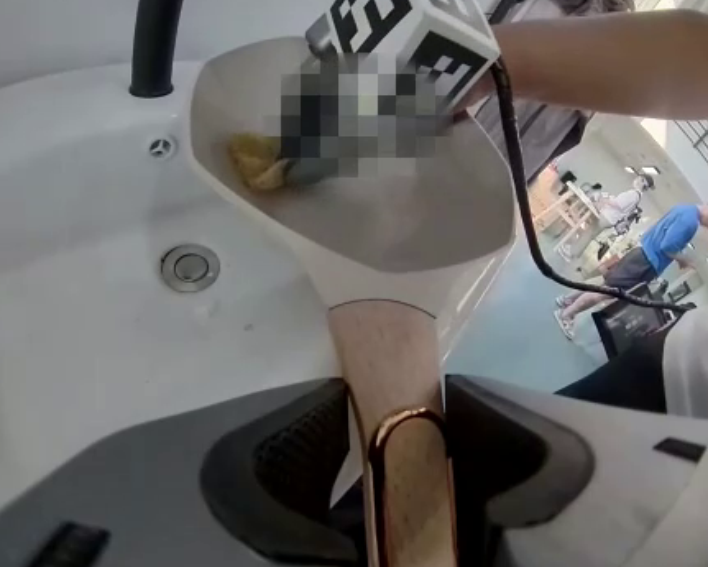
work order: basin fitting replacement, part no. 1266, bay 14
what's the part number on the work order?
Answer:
the part number is 1266.
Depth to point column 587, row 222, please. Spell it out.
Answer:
Two thousand three hundred thirty-five millimetres
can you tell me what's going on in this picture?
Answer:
a gripper is holding a pale pan by its handle over a white sink, while a second tool with a black and white patterned cube on it holds a yellowish-brown lump inside the pan, and there are people in the background.
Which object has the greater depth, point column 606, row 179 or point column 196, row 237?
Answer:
Point column 606, row 179
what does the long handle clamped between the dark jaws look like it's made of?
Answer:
it looks like it's made of wood.
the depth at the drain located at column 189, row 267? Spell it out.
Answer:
Two hundred thirty-eight millimetres
